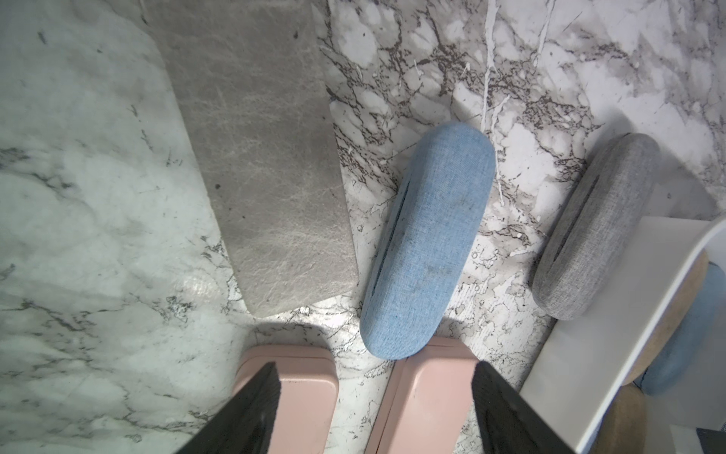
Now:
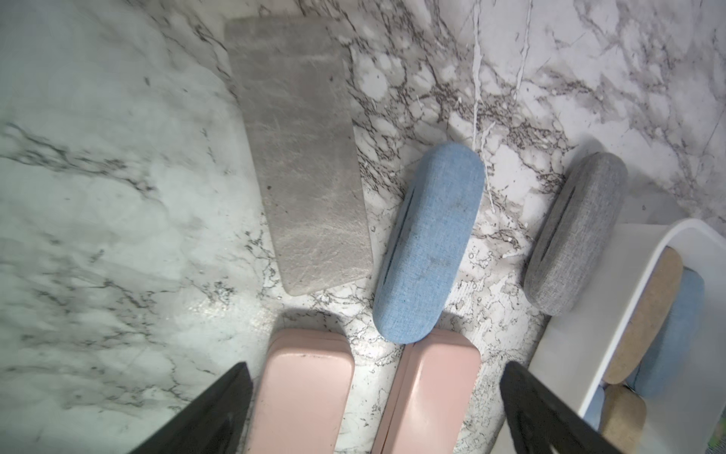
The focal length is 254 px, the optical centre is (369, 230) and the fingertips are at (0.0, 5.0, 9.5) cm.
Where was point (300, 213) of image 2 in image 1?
[262, 218]
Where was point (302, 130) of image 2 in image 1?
[258, 108]
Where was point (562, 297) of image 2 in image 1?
[576, 301]
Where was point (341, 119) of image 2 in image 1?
[312, 93]
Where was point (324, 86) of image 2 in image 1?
[286, 45]
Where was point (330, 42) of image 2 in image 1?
out of view
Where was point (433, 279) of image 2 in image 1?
[431, 289]
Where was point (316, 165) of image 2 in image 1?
[280, 156]
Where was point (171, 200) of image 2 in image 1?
[97, 200]
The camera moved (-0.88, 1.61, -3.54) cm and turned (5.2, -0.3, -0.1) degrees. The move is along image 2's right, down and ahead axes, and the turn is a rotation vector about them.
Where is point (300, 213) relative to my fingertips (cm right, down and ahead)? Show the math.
Same point in image 1: (262, 218)
Lens distortion: small
With the camera's turn undone = (262, 218) rotated by (-5.2, 0.3, 0.1) degrees = (264, 241)
Shift in x = 264 − 300 = -36 px
Pixels from centre = 264 − 369 = -105 px
Depth = (focal length × move right − pixels from centre × move ahead) ÷ shift = (254 × (-0.88) − (-105) × (-3.54)) ÷ (-36) = (-223.52 − 371.7) ÷ (-36) = -595.22 ÷ (-36) = 16.5 cm
Right of the camera = (x − centre x) × depth ÷ focal length = (300 − 369) × 16.5 ÷ 254 = -4.5 cm
Down from the camera = (y − centre y) × depth ÷ focal length = (213 − 230) × 16.5 ÷ 254 = -1.1 cm
Offset = (right, down, depth) − fingertips = (-4.5, -1.1, 16.5) − (0.0, 5.0, 9.5) = (-4.5, -6.1, 7.0) cm
Between the fingers? no
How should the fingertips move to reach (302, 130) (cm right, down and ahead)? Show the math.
Same point in image 1: (258, 108)
Lens distortion: small
With the camera's turn undone = (258, 108) rotated by (-5.2, 0.3, 0.1) degrees = (264, 135)
Shift in x = 264 − 302 = -38 px
Pixels from centre = 264 − 369 = -105 px
Depth = (focal length × move right − pixels from centre × move ahead) ÷ shift = (254 × (-0.88) − (-105) × (-3.54)) ÷ (-38) = (-223.52 − 371.7) ÷ (-38) = -595.22 ÷ (-38) = 15.7 cm
Right of the camera ≈ -4.2 cm
Down from the camera ≈ -5.8 cm
Offset = (right, down, depth) − fingertips = (-4.2, -5.8, 15.7) − (0.0, 5.0, 9.5) = (-4.2, -10.8, 6.2) cm
Between the fingers? no
